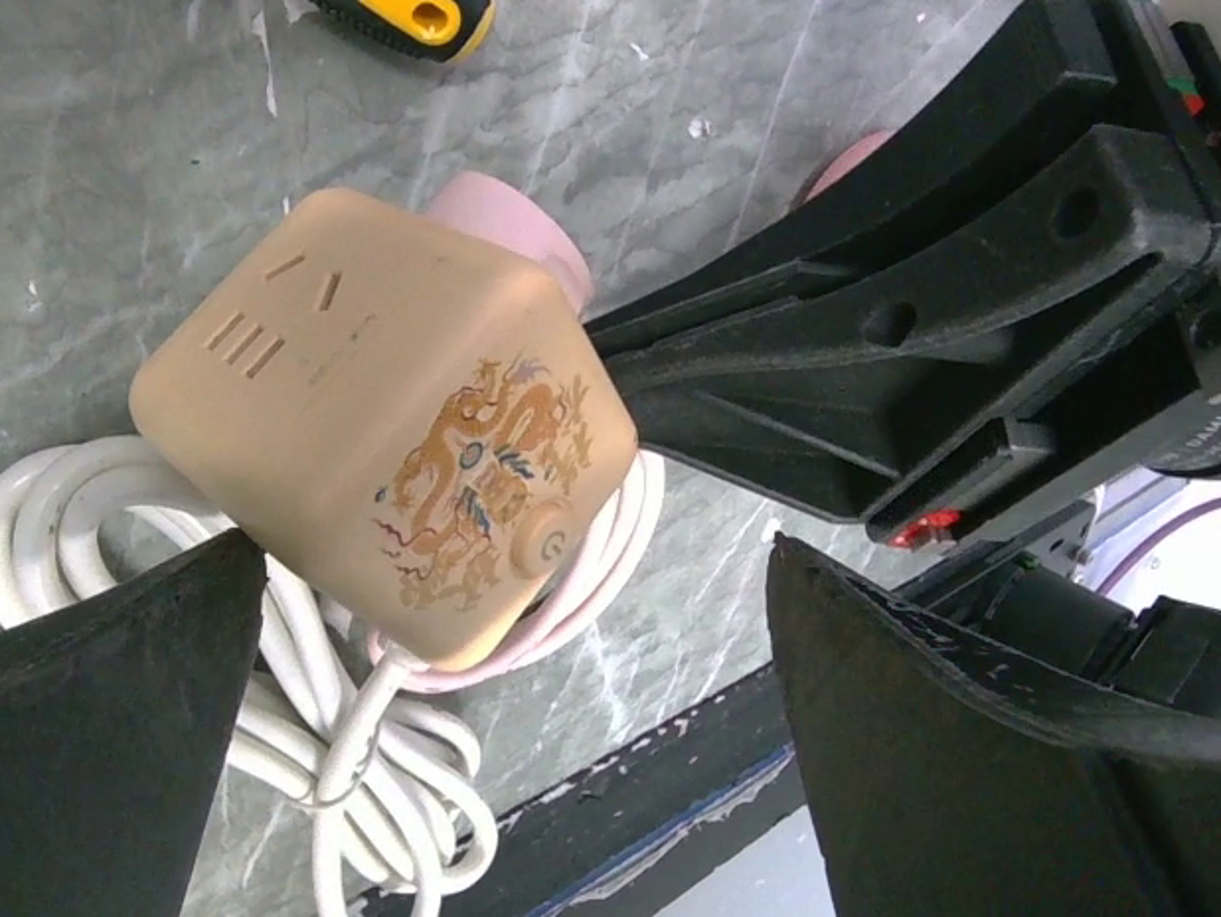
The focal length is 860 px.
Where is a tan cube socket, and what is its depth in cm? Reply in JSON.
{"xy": [374, 398], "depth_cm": 11.7}
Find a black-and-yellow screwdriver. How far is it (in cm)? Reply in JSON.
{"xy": [419, 8], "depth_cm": 15.5}
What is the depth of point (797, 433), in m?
0.183
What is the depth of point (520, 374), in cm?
12.6
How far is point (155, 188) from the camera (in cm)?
16.0
